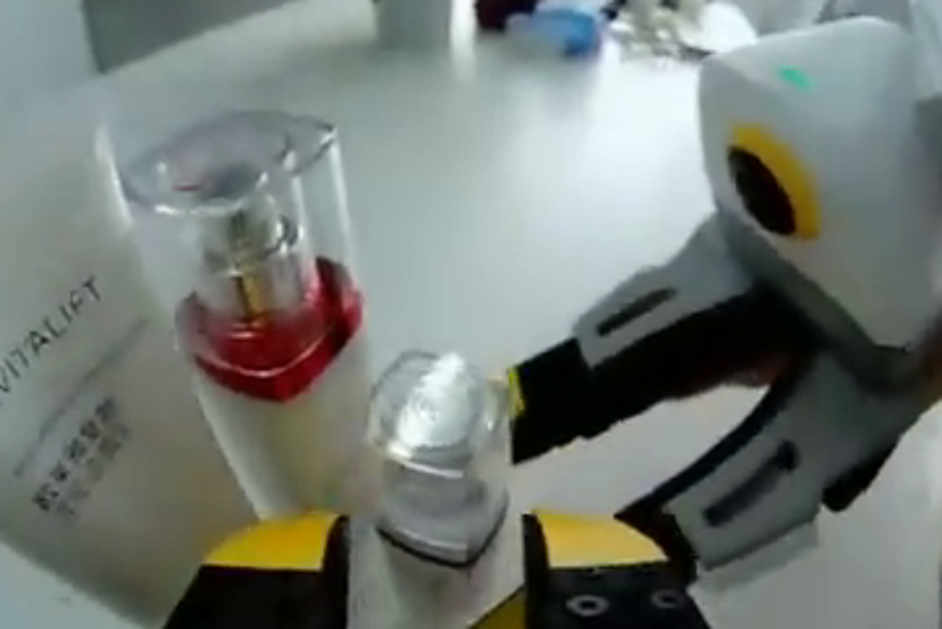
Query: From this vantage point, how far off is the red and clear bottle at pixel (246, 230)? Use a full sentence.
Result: The range from the camera to the red and clear bottle at pixel (246, 230) is 0.103 m.
